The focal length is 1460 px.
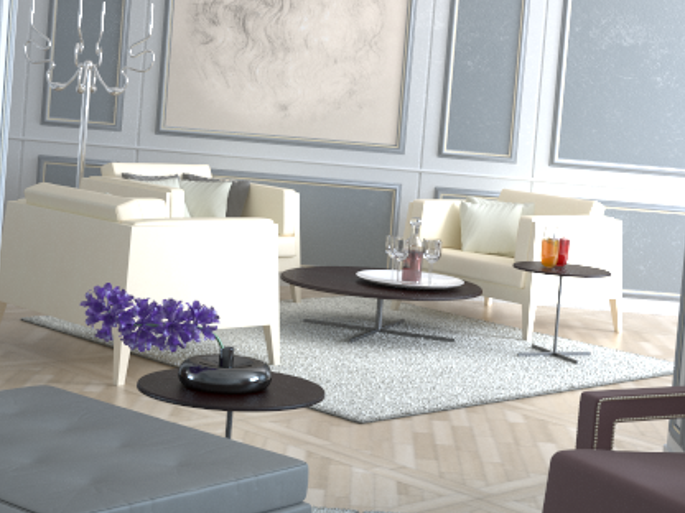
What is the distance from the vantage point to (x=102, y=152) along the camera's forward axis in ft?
25.1

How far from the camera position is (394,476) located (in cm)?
414

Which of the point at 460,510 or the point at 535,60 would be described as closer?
the point at 460,510

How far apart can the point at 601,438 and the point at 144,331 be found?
1004 millimetres

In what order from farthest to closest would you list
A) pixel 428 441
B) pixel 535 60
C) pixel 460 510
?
pixel 535 60, pixel 428 441, pixel 460 510

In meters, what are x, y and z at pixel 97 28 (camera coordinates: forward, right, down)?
(7.56, -1.26, -1.18)

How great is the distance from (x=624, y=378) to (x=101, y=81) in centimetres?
295

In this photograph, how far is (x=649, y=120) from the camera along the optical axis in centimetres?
756

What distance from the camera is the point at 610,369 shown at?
5.93 meters

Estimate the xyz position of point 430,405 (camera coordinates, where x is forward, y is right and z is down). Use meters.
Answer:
(5.03, 0.30, 0.51)

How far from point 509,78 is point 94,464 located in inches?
205

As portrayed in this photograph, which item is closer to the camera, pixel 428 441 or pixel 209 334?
pixel 209 334

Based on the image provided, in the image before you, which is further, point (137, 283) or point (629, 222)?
point (629, 222)

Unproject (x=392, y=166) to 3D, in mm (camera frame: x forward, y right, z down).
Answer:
(7614, 264, -470)

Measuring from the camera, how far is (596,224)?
6.79m

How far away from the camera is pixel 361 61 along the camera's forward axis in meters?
7.55

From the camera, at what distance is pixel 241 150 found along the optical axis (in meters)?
7.62

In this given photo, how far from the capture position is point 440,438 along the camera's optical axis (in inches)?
182

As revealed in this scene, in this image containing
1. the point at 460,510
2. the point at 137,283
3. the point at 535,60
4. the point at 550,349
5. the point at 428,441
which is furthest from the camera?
the point at 535,60

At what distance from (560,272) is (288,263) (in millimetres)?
1562

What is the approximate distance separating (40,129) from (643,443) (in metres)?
4.05

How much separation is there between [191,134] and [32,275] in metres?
2.30

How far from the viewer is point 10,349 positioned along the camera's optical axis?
18.2 feet
